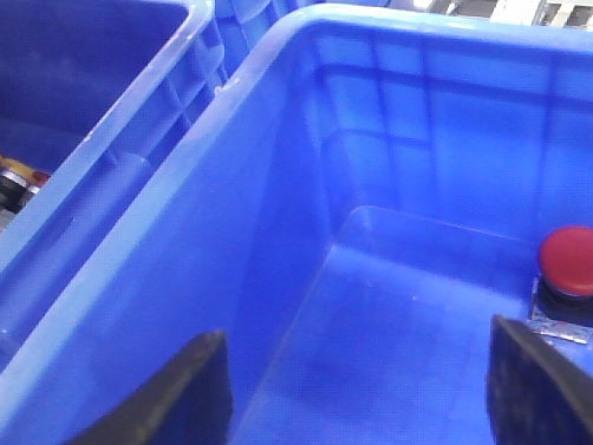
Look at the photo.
For someone facing the lens head-on, which arm, right or left, could reach the red button located at (579, 261) without crossing their body?
Left
Would nudging the camera rightward bring the blue box located at (102, 74) closer to the middle of the view?
No
